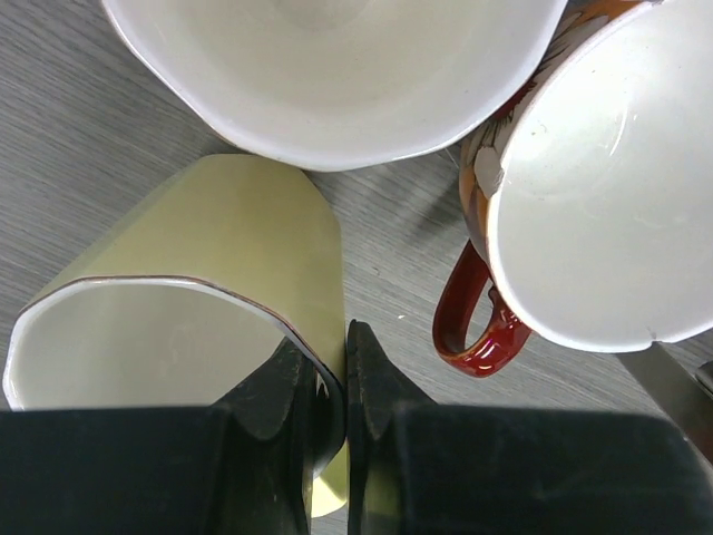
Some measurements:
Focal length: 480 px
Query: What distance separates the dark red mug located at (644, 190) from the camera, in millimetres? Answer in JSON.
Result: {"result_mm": 186}
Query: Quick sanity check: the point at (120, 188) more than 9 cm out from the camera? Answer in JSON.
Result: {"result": true}
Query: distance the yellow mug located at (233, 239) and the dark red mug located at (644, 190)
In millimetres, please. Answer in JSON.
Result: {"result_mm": 158}
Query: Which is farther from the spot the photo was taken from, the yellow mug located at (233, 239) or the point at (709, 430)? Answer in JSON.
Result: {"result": "point at (709, 430)"}
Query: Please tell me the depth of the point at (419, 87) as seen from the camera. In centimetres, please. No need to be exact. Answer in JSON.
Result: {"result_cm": 10}
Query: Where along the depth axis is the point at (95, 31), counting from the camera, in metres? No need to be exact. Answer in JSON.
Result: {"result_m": 0.17}
